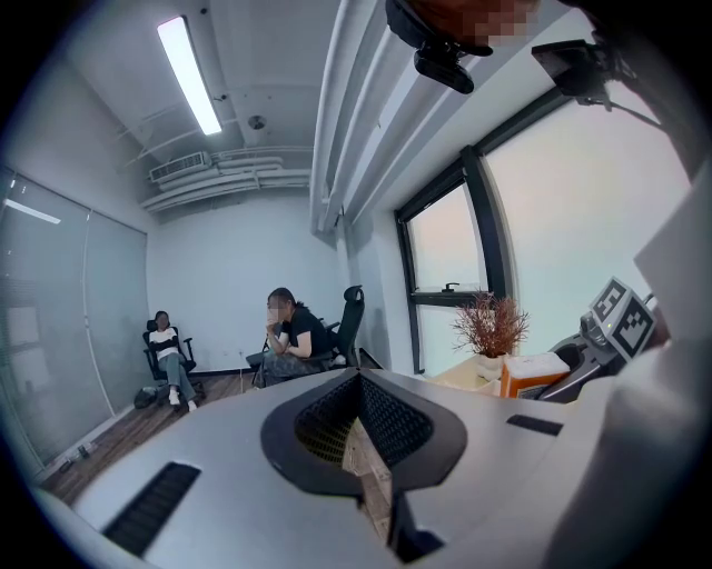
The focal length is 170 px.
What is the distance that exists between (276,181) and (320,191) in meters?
1.123

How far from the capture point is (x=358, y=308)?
54.98 inches

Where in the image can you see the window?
(445, 278)

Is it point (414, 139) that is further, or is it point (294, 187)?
point (294, 187)

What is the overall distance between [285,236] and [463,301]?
2.323 metres

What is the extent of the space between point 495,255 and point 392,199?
0.943 m

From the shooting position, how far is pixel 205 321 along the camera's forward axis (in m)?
1.922

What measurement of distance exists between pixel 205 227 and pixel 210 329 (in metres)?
1.521

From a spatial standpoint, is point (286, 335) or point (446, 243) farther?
point (286, 335)

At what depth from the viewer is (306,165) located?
2107mm

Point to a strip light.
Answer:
[187, 73]

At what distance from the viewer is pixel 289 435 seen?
0.062m

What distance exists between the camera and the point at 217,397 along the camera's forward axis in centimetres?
144.4

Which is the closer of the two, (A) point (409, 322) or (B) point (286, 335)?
(B) point (286, 335)

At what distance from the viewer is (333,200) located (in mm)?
1574

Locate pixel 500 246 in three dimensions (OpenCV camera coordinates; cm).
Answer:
(73.7, -19.3, 69.0)

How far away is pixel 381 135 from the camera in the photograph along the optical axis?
0.884m

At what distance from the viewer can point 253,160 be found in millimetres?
1741

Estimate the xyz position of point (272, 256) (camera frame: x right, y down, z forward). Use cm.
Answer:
(-118.7, -39.9, 224.3)
